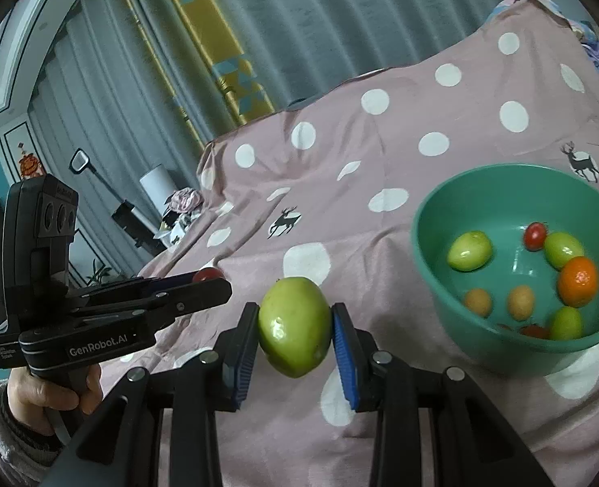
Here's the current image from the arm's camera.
Q: Say the depth of the large green apple at 294,327. In centimeters, please. Number only.
A: 9.7
Q: Depth of the green bowl at 430,275 from the viewer? In centimeters, please. Number only.
A: 13.2
Q: From this vantage point, how far off is the spot at 428,276? In centimeters, please. Number only.
A: 13.3
Q: From the camera's point of view, which is nearer: the spot at 233,50 or the spot at 120,244?
A: spot at 233,50
Q: Q: distance between the green bowl at 430,275 and the large green apple at 294,327? In centimeters, please. Number only.
A: 8.8
Q: If I'm looking through this camera, how far away is the spot at 308,73? In centimeters, please. Number only.
A: 83.9
